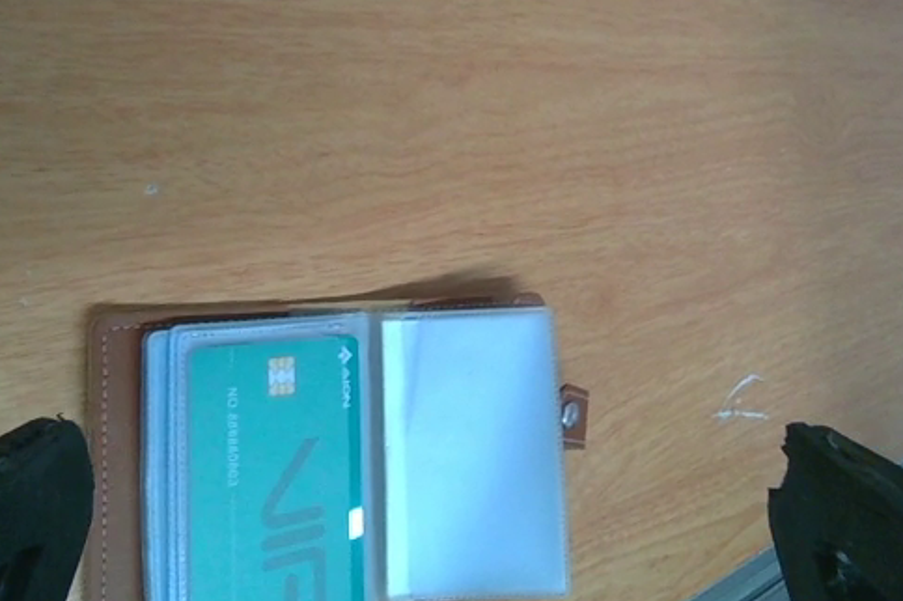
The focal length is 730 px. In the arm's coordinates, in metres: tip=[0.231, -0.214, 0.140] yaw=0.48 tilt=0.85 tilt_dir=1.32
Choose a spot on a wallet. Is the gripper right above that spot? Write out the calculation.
Wallet: at (416, 575)
Where the gripper would land: (152, 382)
Offset right in the picture ≈ 0.084 m
Offset up in the picture ≈ -0.064 m
Picture right, in the arm's axes = (cos(yaw), sin(yaw)) = (cos(0.48), sin(0.48)) = (0.887, 0.462)
Picture up, in the arm's axes = (-sin(yaw), cos(yaw)) = (-0.462, 0.887)
Move = offset right · picture right + offset up · picture up = 0.084 · (0.887, 0.462) + (-0.064) · (-0.462, 0.887) = (0.104, -0.018) m
Target = tip + move = (0.231, -0.214) + (0.104, -0.018) = (0.335, -0.232) m
Length of the move = √(0.104² + (-0.018)²) = 0.106 m
Lined up (within 0.02 m)? 0.106 ≥ 0.02, so no
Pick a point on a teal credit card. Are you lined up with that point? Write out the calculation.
Teal credit card: at (275, 405)
Where the gripper would land: (152, 382)
Offset right in the picture ≈ 0.034 m
Offset up in the picture ≈ -0.009 m
Picture right, in the arm's axes = (cos(yaw), sin(yaw)) = (cos(0.48), sin(0.48)) = (0.887, 0.462)
Picture up, in the arm's axes = (-sin(yaw), cos(yaw)) = (-0.462, 0.887)
Move = offset right · picture right + offset up · picture up = 0.034 · (0.887, 0.462) + (-0.009) · (-0.462, 0.887) = (0.034, 0.008) m
Target = tip + move = (0.231, -0.214) + (0.034, 0.008) = (0.265, -0.206) m
Length of the move = √(0.034² + 0.008²) = 0.035 m
Lined up (within 0.02 m)? 0.035 ≥ 0.02, so no
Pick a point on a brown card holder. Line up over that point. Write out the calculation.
Brown card holder: at (114, 588)
Where the gripper would land: (152, 382)
Offset right in the picture ≈ -0.005 m
Offset up in the picture ≈ -0.054 m
Picture right, in the arm's axes = (cos(yaw), sin(yaw)) = (cos(0.48), sin(0.48)) = (0.887, 0.462)
Picture up, in the arm's axes = (-sin(yaw), cos(yaw)) = (-0.462, 0.887)
Move = offset right · picture right + offset up · picture up = -0.005 · (0.887, 0.462) + (-0.054) · (-0.462, 0.887) = (0.021, -0.050) m
Target = tip + move = (0.231, -0.214) + (0.021, -0.050) = (0.252, -0.264) m
Length of the move = √(0.021² + (-0.050)²) = 0.054 m
Lined up before the move (within 0.02 m)? 0.054 ≥ 0.02, so no
